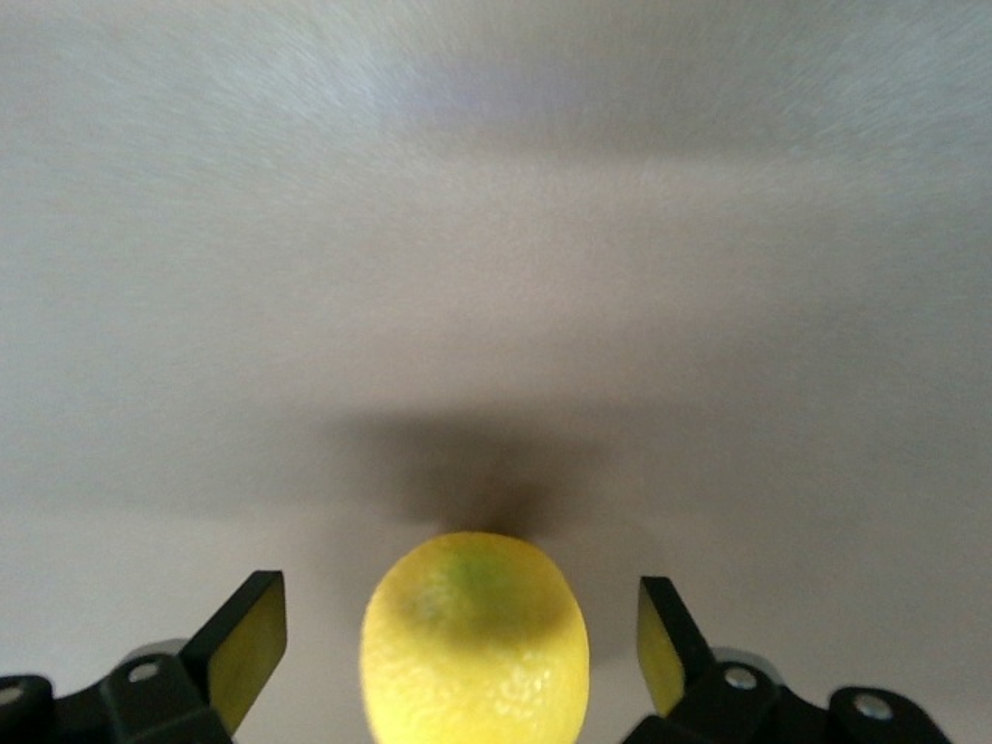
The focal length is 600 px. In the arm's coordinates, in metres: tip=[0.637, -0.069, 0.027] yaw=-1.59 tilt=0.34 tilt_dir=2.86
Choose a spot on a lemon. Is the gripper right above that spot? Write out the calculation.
Lemon: at (475, 640)
Where the gripper would land: (463, 605)
Offset right in the picture ≈ 0.007 m
Offset up in the picture ≈ 0.013 m, ignoring height (the point only appears below the landing spot because of the viewpoint)
Picture right, in the arm's axes = (cos(yaw), sin(yaw)) = (cos(-1.59), sin(-1.59)) = (-0.019, -1.000)
Picture up, in the arm's axes = (-sin(yaw), cos(yaw)) = (1.000, -0.019)
Move = offset right × picture right + offset up × picture up = 0.007 × (-0.019, -1.000) + 0.013 × (1.000, -0.019) = (0.013, -0.007) m
Target = tip + move = (0.637, -0.069) + (0.013, -0.007) = (0.650, -0.076) m
Distance to move = √(0.013² + (-0.007)²) = 0.015 m
Lined up (within 0.02 m)? 0.015 < 0.02, so yes
